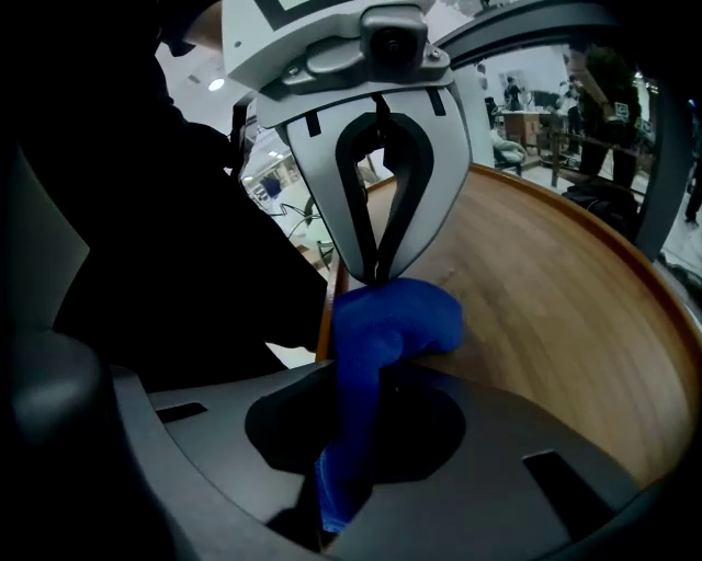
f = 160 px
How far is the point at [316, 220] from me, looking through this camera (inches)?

38.0 in

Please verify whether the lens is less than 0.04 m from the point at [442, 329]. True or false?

false

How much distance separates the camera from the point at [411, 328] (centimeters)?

9.0 cm

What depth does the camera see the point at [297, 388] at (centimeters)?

6.5 cm

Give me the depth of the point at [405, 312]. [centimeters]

9.4 cm

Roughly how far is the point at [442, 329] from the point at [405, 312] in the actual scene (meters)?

0.028 m

